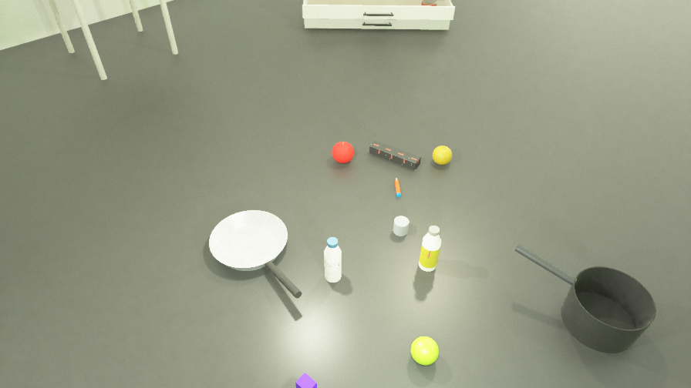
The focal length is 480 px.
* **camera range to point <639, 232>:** 5 feet.
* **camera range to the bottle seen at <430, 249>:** 5 feet.
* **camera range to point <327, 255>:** 4 feet.
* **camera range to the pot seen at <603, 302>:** 4 feet.
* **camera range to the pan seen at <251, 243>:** 5 feet.
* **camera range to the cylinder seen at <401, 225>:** 5 feet.
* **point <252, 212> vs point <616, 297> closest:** Point <616, 297>.
